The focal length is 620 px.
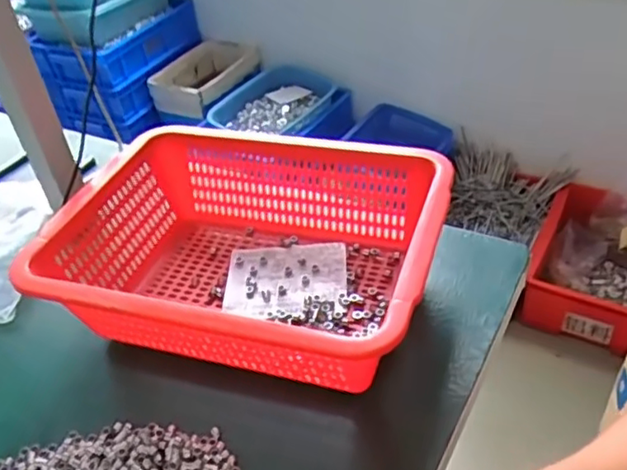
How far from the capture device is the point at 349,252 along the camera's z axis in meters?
0.577

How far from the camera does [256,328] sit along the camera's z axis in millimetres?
397

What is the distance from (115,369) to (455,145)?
5.028 feet

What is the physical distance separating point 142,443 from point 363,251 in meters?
0.248

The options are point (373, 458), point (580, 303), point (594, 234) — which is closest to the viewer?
point (373, 458)

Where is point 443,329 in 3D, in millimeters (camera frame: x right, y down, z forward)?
(106, 77, 502)

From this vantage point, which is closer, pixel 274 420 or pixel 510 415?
pixel 274 420

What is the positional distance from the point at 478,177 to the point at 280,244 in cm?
129.9

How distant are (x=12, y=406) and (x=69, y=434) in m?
0.068

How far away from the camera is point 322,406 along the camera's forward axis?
1.489 ft

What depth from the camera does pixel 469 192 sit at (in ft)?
5.636

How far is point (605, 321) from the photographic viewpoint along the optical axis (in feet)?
4.360

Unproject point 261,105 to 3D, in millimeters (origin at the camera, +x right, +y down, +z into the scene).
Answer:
(-158, -392, 1893)

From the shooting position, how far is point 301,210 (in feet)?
1.968

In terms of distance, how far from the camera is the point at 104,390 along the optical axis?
50.0cm

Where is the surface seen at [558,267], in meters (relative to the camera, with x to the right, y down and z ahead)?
(0.622, 0.083, 1.555)

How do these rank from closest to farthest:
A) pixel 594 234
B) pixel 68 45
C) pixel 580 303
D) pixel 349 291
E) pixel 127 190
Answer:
pixel 349 291 < pixel 127 190 < pixel 580 303 < pixel 594 234 < pixel 68 45

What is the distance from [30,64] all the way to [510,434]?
4.062 feet

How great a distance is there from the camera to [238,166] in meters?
0.606

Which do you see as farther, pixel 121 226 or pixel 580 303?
pixel 580 303

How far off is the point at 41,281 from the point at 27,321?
0.412 ft

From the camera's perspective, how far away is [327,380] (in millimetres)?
453

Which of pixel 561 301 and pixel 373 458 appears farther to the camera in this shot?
pixel 561 301
